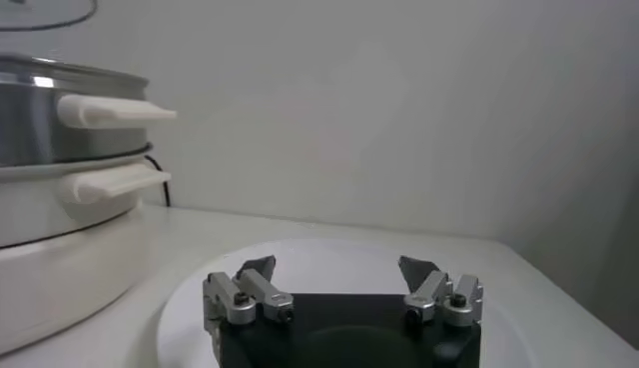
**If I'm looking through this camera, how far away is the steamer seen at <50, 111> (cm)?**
roughly 23.7 cm

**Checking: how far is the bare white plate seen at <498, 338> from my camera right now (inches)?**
roughly 11.3 in

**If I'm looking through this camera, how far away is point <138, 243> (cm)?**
roughly 34.3 cm

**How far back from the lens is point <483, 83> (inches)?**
roughly 21.1 in

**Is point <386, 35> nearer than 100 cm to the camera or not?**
yes

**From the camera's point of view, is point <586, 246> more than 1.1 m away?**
no

